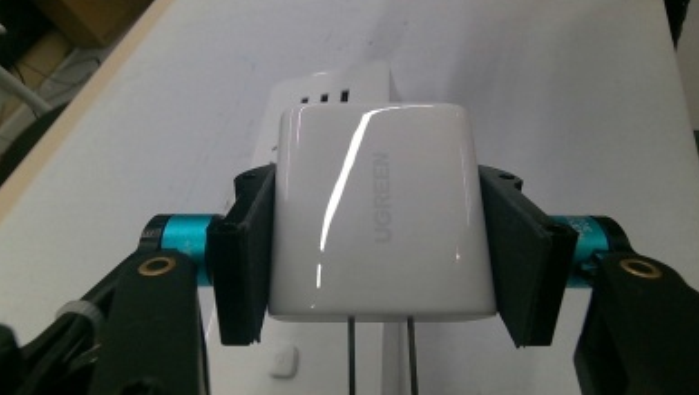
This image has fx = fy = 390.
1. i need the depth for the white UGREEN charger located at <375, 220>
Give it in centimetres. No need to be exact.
9
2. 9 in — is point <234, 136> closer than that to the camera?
no
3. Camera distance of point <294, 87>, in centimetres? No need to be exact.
28
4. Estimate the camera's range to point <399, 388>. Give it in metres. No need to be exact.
0.17
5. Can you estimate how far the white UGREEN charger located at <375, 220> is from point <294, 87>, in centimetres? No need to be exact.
21
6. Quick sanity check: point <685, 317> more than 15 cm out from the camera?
no
